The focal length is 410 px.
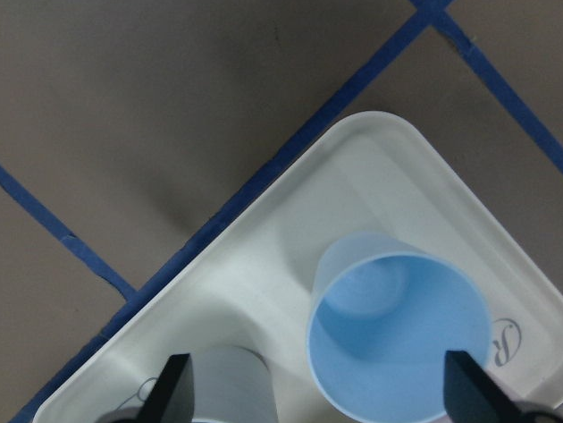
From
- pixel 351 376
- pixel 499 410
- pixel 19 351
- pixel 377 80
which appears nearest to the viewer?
pixel 499 410

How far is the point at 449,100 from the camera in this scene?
23.6 cm

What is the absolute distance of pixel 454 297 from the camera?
19.1 centimetres

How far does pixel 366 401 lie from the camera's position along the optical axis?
0.185 meters

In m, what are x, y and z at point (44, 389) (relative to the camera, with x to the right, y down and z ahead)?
(-0.152, 0.114, 0.266)

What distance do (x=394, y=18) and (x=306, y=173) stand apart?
0.098m

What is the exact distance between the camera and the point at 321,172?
0.240 metres

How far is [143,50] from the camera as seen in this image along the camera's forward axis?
232 millimetres

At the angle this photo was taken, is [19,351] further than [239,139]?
Yes

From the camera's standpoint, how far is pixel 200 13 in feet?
0.752

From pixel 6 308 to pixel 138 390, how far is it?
9.6 cm

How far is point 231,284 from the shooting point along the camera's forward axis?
0.251 metres

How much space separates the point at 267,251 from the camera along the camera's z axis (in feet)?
0.813

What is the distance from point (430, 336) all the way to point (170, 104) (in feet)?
0.617

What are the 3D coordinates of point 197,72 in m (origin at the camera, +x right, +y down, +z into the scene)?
(-0.047, -0.078, 0.234)

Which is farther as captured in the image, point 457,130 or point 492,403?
point 457,130

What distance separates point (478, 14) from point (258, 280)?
196 millimetres

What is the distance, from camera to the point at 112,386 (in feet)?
0.863

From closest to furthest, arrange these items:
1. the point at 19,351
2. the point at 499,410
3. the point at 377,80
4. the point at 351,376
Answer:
the point at 499,410 → the point at 351,376 → the point at 377,80 → the point at 19,351

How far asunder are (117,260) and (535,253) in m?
0.254

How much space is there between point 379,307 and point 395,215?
5.5cm

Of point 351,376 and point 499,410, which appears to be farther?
point 351,376

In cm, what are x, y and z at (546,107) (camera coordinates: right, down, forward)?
(15.2, -6.0, 23.7)
